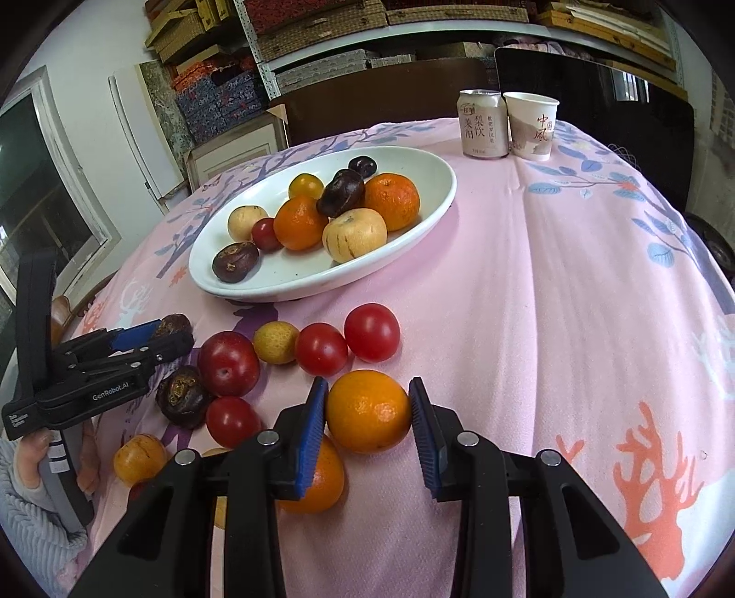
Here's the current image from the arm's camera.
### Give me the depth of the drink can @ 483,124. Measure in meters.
0.265 meters

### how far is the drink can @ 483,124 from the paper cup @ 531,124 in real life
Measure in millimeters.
61 millimeters

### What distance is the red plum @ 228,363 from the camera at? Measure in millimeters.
139 millimeters

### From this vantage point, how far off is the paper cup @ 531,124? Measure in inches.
9.3 inches

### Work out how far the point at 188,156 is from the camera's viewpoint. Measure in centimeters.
111.3 centimeters

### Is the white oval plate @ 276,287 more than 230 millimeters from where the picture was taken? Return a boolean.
false

